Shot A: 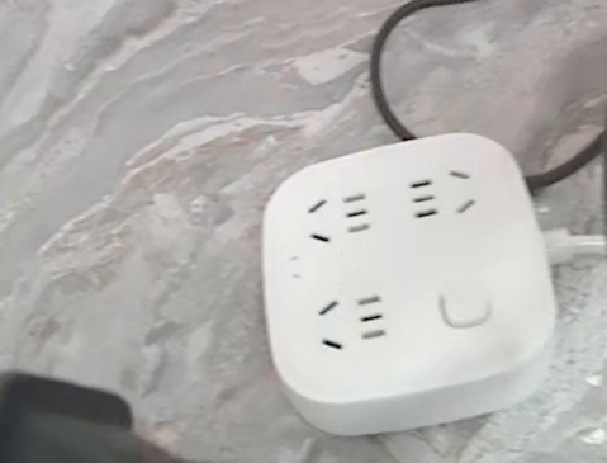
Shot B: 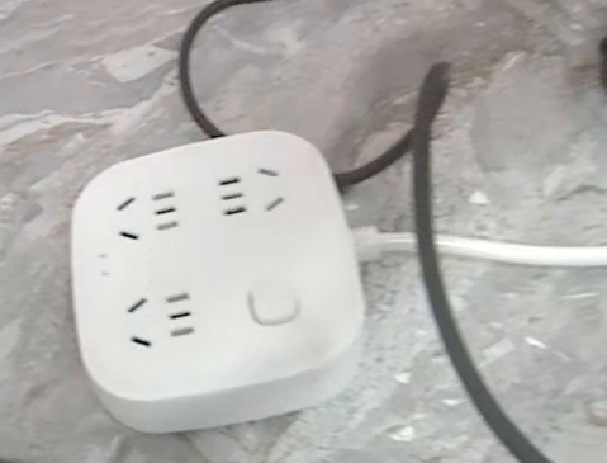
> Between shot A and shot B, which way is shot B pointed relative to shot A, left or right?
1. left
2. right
2
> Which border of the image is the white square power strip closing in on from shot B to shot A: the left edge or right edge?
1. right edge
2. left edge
1
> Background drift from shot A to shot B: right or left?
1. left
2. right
1
